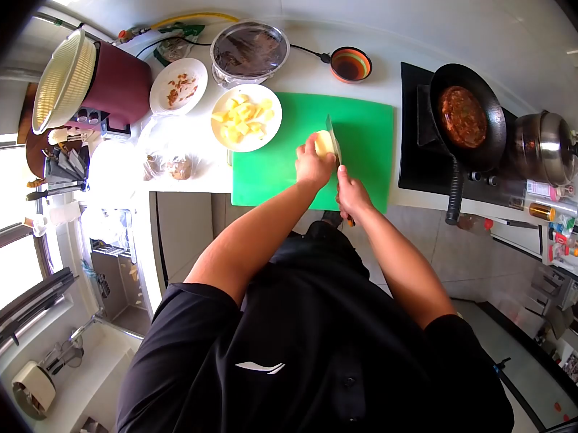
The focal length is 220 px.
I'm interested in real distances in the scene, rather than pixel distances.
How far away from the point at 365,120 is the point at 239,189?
41.3 cm

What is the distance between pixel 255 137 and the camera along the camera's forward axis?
58.1 centimetres

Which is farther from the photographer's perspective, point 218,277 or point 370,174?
point 370,174

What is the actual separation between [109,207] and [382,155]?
97.9cm

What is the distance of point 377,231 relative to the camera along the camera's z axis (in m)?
0.424

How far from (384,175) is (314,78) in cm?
35.2

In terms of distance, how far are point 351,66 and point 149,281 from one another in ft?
3.412

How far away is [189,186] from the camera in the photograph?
25.55 inches

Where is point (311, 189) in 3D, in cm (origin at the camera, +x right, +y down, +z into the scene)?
(4.8, -5.9, 47.6)

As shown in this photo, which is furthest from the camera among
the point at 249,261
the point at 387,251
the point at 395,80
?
the point at 395,80

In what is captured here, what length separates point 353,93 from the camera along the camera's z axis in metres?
0.556

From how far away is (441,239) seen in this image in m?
1.366

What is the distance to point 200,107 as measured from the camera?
0.611 meters

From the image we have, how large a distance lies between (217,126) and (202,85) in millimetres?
155

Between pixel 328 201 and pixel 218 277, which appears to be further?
pixel 328 201

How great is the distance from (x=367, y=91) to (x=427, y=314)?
60.2cm

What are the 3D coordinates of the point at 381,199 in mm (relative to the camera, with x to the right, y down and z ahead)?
(263, -50, 591)

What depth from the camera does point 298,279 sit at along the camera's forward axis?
0.340 metres

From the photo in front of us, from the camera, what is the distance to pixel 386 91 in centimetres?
56.1

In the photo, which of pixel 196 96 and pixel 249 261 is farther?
pixel 196 96

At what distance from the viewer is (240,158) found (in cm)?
61.3

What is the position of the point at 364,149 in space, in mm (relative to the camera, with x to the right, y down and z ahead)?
(203, -185, 564)

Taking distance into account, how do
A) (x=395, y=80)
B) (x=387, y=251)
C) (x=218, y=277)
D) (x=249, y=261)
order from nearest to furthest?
(x=218, y=277) → (x=249, y=261) → (x=387, y=251) → (x=395, y=80)
